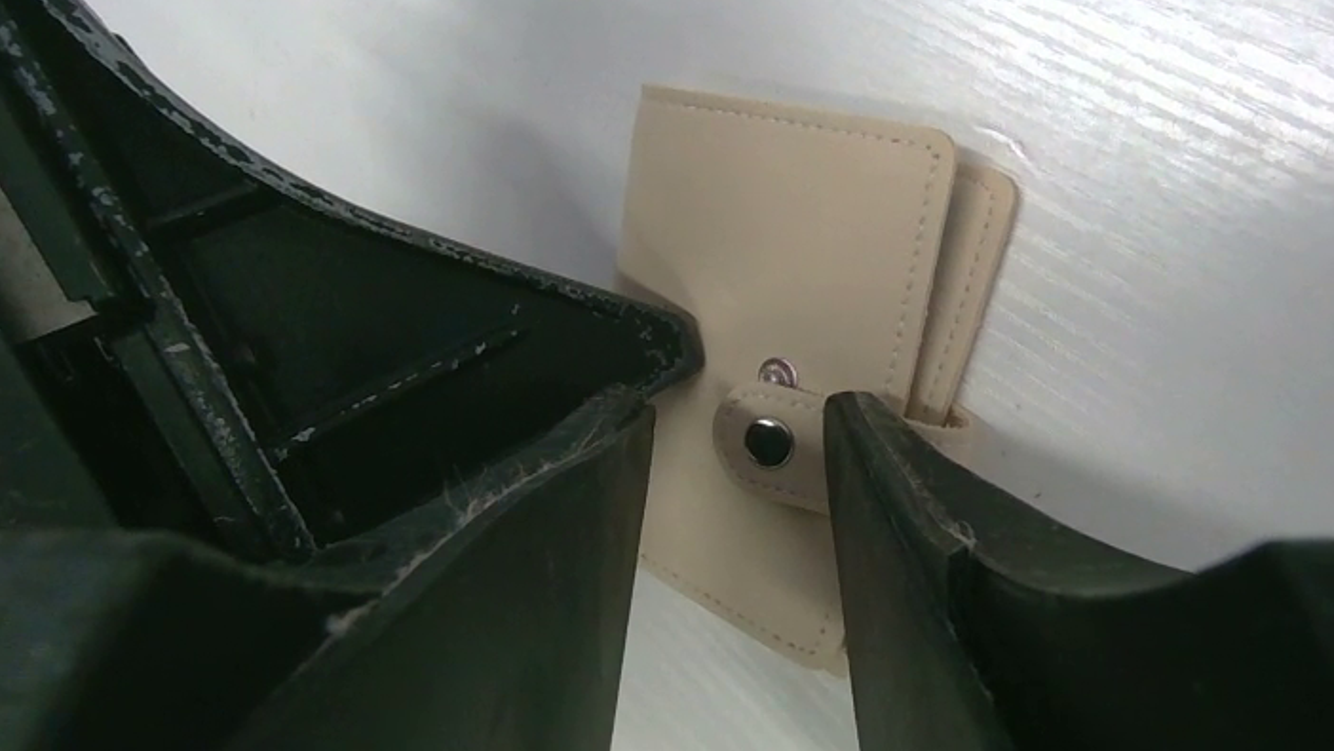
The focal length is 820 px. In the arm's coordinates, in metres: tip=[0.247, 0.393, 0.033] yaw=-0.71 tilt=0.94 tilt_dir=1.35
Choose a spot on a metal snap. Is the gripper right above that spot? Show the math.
Metal snap: at (770, 442)
Spot straight below the gripper: (787, 395)
Gap right in the picture ≈ -0.004 m
Gap up in the picture ≈ -0.010 m
Picture right, in the arm's axes = (cos(yaw), sin(yaw)) = (cos(-0.71), sin(-0.71)) = (0.758, -0.652)
Picture up, in the arm's axes = (-sin(yaw), cos(yaw)) = (0.652, 0.758)
Move = gap right × picture right + gap up × picture up = -0.004 × (0.758, -0.652) + (-0.010) × (0.652, 0.758) = (-0.010, -0.005) m
New position = tip + move = (0.247, 0.393) + (-0.010, -0.005) = (0.237, 0.388) m
Distance to move = √((-0.010)² + (-0.005)²) = 0.011 m
Lined up (within 0.02 m)? 0.011 < 0.02, so yes
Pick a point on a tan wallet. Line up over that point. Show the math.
Tan wallet: at (814, 227)
Spot straight below the gripper: (787, 395)
Gap right in the picture ≈ 0.003 m
Gap up in the picture ≈ 0.034 m
Picture right, in the arm's axes = (cos(yaw), sin(yaw)) = (cos(-0.71), sin(-0.71)) = (0.758, -0.652)
Picture up, in the arm's axes = (-sin(yaw), cos(yaw)) = (0.652, 0.758)
Move = gap right × picture right + gap up × picture up = 0.003 × (0.758, -0.652) + 0.034 × (0.652, 0.758) = (0.024, 0.024) m
New position = tip + move = (0.247, 0.393) + (0.024, 0.024) = (0.271, 0.417) m
Distance to move = √(0.024² + 0.024²) = 0.034 m
Lined up before moving (within 0.02 m)? 0.034 ≥ 0.02, so no
